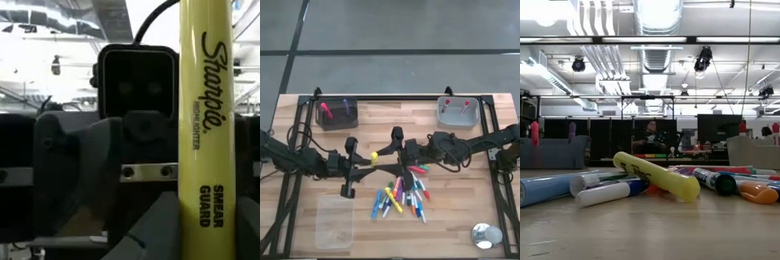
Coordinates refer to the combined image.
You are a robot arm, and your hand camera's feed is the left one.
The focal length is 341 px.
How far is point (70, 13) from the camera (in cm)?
366.3
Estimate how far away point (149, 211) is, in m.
0.09
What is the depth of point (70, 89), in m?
4.94
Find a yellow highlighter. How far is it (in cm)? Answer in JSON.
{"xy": [205, 116], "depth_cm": 10.0}
